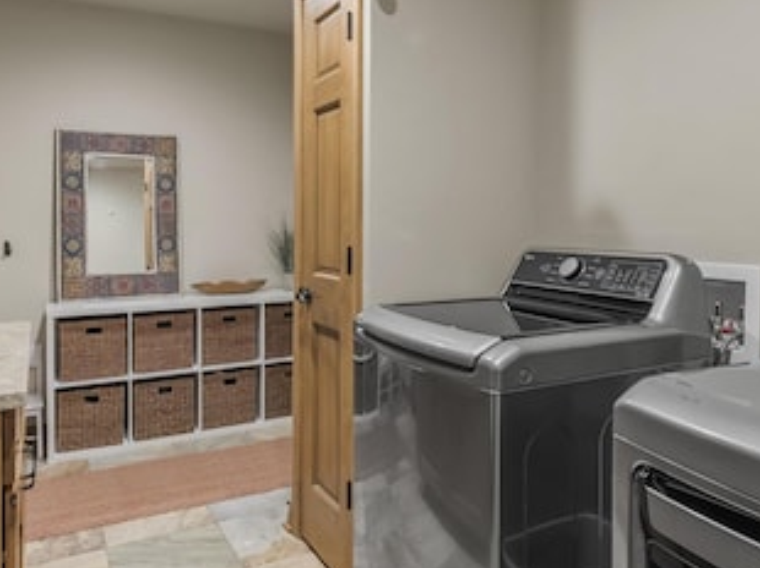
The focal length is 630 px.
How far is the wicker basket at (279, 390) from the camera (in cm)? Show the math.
Edges: (278, 363), (277, 418)
True size ≈ 33.7 cm
Apparent size = √((278 − 277)² + (418 − 363)²) = 55 px
Distance from the camera = focal length × true size / apparent size = 630 × 33.7 / 55 = 386.0 cm
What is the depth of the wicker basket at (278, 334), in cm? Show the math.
Edges: (278, 303), (278, 357)
True size ≈ 33.5 cm
Apparent size = 357 − 303 = 54 px
Distance from the camera = focal length × true size / apparent size = 630 × 33.5 / 54 = 390.8 cm
